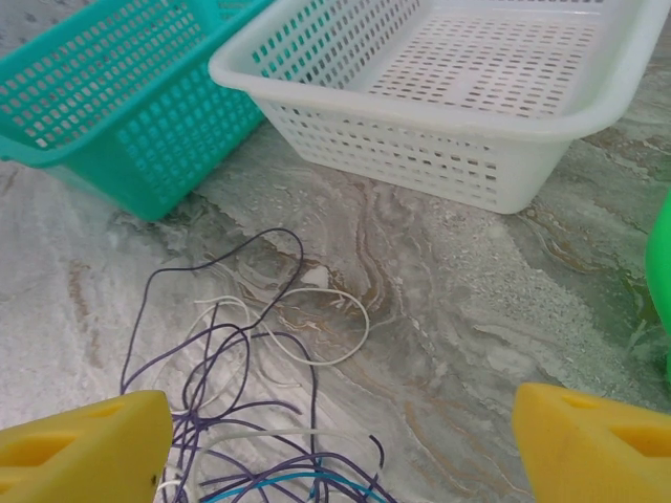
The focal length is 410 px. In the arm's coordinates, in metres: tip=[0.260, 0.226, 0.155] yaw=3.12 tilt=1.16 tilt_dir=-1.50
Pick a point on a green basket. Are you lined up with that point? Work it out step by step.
Green basket: at (655, 278)
Going straight down, the gripper lands: below the picture
Error right in the picture ≈ 0.102 m
Error up in the picture ≈ 0.048 m
Picture right, in the arm's axes = (cos(yaw), sin(yaw)) = (cos(3.12), sin(3.12)) = (-1.000, 0.022)
Picture up, in the arm's axes = (-sin(yaw), cos(yaw)) = (-0.022, -1.000)
Move = error right × picture right + error up × picture up = 0.102 × (-1.000, 0.022) + 0.048 × (-0.022, -1.000) = (-0.103, -0.046) m
Target = tip + move = (0.260, 0.226) + (-0.103, -0.046) = (0.157, 0.180) m
Length of the move = √((-0.103)² + (-0.046)²) = 0.113 m
Lined up (within 0.02 m)? 0.113 ≥ 0.02, so no
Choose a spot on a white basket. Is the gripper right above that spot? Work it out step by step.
White basket: at (438, 117)
Going straight down, the gripper lands: below the picture
Error right in the picture ≈ 0.046 m
Error up in the picture ≈ 0.145 m
Picture right, in the arm's axes = (cos(yaw), sin(yaw)) = (cos(3.12), sin(3.12)) = (-1.000, 0.022)
Picture up, in the arm's axes = (-sin(yaw), cos(yaw)) = (-0.022, -1.000)
Move = error right × picture right + error up × picture up = 0.046 × (-1.000, 0.022) + 0.145 × (-0.022, -1.000) = (-0.049, -0.144) m
Target = tip + move = (0.260, 0.226) + (-0.049, -0.144) = (0.211, 0.082) m
Length of the move = √((-0.049)² + (-0.144)²) = 0.152 m
Lined up (within 0.02 m)? 0.152 ≥ 0.02, so no
